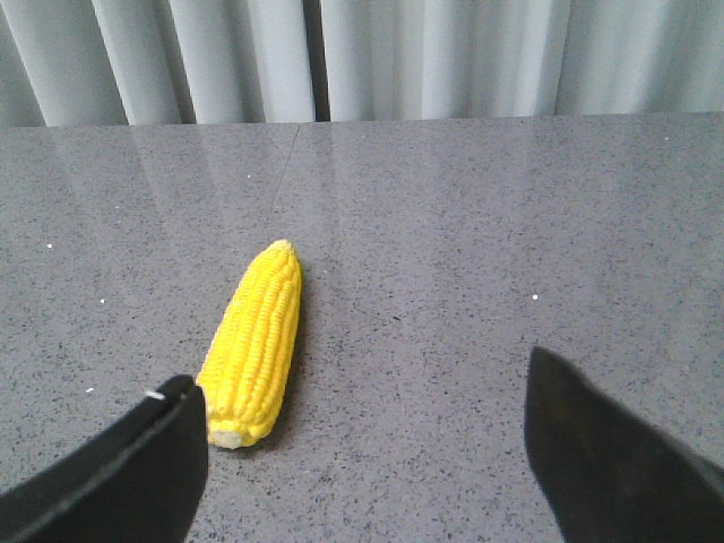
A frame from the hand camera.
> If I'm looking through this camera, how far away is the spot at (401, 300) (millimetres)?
Approximately 424 mm.
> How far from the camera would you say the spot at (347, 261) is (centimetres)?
Somewhere near 46.7 cm.
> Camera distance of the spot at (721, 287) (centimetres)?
I'd say 41.7 cm.
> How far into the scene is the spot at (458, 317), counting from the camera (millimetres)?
The spot at (458, 317) sits about 406 mm away.
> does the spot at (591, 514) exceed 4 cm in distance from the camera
Yep.
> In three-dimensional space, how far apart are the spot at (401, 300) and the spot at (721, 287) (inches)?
It's about 9.3 in.
